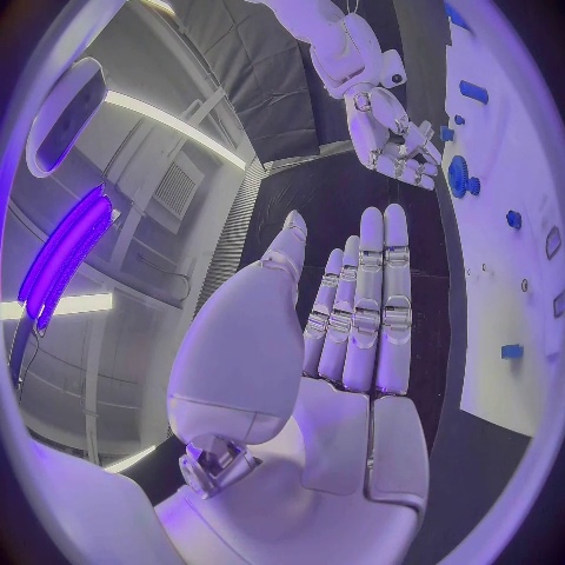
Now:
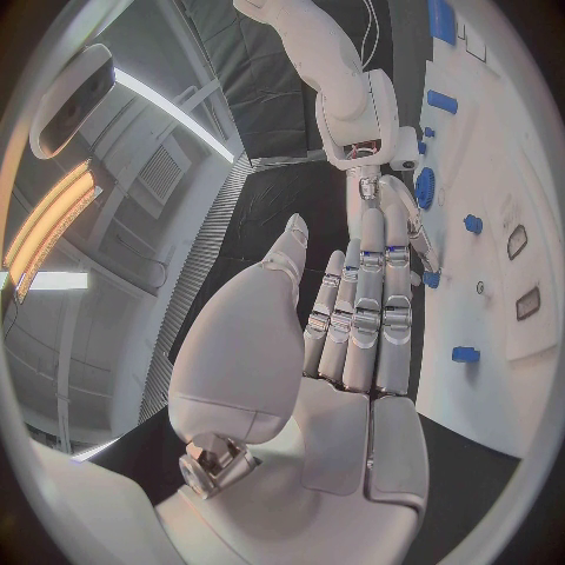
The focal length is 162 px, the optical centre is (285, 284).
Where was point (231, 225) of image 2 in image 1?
[250, 231]
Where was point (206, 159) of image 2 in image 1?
[219, 170]
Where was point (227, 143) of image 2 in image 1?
[237, 150]
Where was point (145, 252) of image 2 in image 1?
[166, 267]
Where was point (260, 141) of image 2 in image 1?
[271, 144]
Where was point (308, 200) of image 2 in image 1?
[327, 197]
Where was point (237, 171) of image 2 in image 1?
[250, 176]
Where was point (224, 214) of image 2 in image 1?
[242, 222]
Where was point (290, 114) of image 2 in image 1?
[299, 113]
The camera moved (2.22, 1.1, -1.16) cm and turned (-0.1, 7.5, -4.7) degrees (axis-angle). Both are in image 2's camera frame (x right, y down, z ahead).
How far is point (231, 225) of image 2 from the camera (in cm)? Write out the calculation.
Match in image 1: (250, 231)
Lens distortion: too large to triangulate
Depth by eye: about 140.2 cm
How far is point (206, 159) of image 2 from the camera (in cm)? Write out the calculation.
Match in image 1: (219, 170)
Lens distortion: too large to triangulate
Depth by eye: about 209.9 cm
